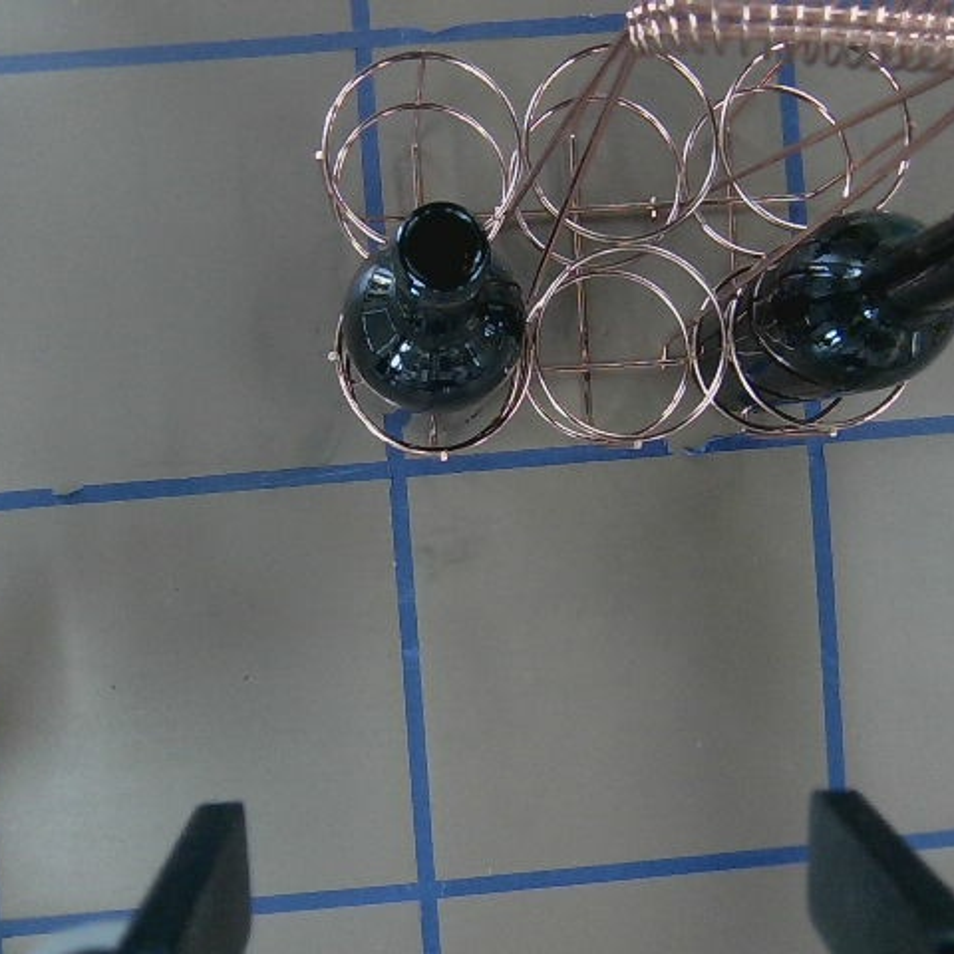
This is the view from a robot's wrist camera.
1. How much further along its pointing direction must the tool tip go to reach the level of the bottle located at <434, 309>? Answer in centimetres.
The bottle located at <434, 309>: 13.2 cm.
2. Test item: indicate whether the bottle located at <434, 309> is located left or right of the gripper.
Left, judging by the image.
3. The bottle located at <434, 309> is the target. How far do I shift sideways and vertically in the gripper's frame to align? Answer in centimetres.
It's 1.8 cm left and 9.9 cm up.
